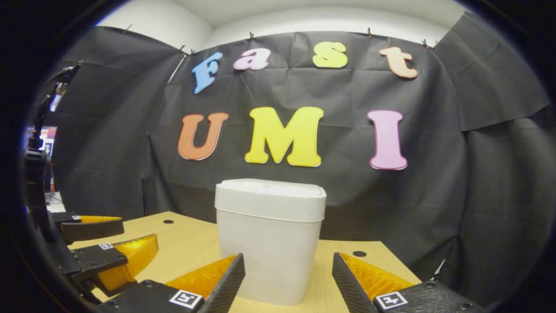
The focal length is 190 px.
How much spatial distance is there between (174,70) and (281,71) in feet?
2.686

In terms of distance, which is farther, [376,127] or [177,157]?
[177,157]

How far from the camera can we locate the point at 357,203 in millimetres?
665

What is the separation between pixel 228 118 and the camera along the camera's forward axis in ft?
2.937

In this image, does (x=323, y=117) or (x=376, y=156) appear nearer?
(x=376, y=156)

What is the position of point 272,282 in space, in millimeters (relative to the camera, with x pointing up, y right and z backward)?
(-270, -16, -269)

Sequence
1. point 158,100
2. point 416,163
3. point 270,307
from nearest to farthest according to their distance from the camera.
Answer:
point 270,307 → point 416,163 → point 158,100

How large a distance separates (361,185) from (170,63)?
4.906 ft

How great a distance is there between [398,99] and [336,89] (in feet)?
0.980

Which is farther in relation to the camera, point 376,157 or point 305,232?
point 376,157

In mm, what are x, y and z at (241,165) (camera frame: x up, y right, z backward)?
(-44, -168, -828)

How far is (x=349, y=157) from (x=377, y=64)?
612mm

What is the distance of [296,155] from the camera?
77.1cm

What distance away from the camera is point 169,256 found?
16.32 inches

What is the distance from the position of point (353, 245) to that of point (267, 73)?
1.042 metres

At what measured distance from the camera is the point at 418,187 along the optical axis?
594 millimetres

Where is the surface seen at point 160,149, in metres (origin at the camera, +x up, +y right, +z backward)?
(0.072, -0.706, -0.923)

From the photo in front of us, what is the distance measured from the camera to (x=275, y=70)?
2.912 ft

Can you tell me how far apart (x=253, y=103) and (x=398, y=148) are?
71.1cm

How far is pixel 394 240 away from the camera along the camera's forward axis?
600mm

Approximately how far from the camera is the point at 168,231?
606mm

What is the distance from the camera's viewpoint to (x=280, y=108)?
0.827 metres

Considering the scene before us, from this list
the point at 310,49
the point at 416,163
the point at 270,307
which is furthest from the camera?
the point at 310,49
